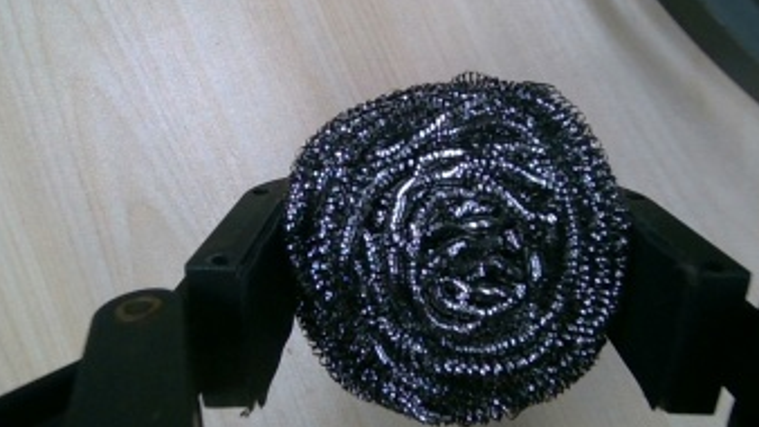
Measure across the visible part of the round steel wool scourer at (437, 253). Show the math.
Physical size: about 4.6 cm
Opposite edges: (297, 277), (627, 223)
Apparent size = sqrt((627 - 297)^2 + (277 - 223)^2) = 334 px
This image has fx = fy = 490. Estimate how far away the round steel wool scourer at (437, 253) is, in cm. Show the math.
Depth = focal length * physical size / apparent size = 490 * 4.6 / 334 = 6.7 cm
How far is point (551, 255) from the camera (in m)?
0.062
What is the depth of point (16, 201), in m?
0.152
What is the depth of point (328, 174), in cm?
6.8
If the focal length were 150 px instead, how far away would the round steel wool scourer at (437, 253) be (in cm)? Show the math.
Depth = focal length * physical size / apparent size = 150 * 4.6 / 334 = 2.1 cm
